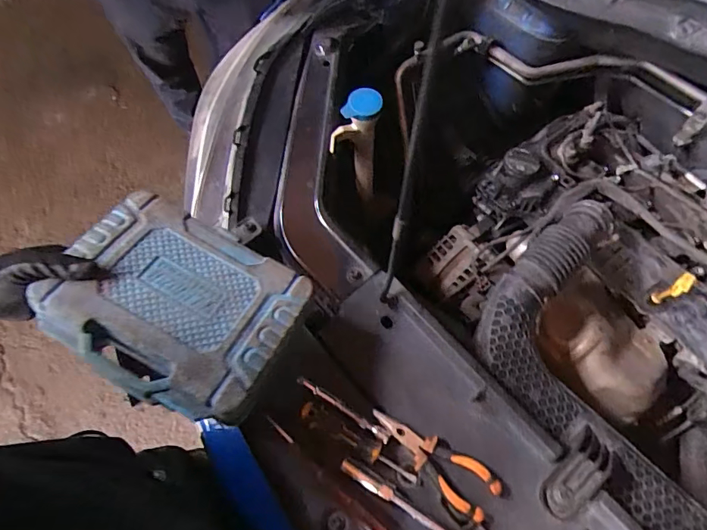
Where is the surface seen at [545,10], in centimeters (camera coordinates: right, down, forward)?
(32.2, -42.7, 78.7)

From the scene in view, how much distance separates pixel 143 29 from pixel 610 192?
107.2 cm

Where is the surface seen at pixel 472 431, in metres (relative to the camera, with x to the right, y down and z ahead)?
(0.137, 0.193, 0.543)

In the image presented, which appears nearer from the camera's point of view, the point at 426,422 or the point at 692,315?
the point at 426,422

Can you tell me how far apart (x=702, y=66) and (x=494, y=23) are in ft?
1.11

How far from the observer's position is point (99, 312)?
17.94 inches

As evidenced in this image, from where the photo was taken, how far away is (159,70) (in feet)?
4.16

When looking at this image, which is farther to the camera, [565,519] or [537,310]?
[537,310]

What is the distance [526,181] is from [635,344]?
0.30m

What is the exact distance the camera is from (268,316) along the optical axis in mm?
493

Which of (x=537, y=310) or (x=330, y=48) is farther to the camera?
(x=330, y=48)

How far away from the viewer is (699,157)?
0.93 m

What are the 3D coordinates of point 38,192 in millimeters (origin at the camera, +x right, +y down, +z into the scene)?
(-1088, -250, 1624)

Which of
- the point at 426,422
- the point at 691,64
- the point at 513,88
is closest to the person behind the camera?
the point at 426,422

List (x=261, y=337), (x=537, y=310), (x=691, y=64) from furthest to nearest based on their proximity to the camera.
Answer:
(x=691, y=64) → (x=537, y=310) → (x=261, y=337)

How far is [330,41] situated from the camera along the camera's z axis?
738mm

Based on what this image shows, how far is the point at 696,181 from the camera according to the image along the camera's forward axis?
0.84 m

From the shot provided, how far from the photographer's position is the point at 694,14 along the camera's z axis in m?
0.67

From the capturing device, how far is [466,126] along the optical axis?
3.383 feet

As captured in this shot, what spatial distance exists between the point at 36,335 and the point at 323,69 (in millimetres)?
1229

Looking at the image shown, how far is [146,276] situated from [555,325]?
0.60 metres

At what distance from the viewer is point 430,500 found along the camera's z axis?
0.52 metres

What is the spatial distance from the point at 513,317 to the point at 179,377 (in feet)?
1.35
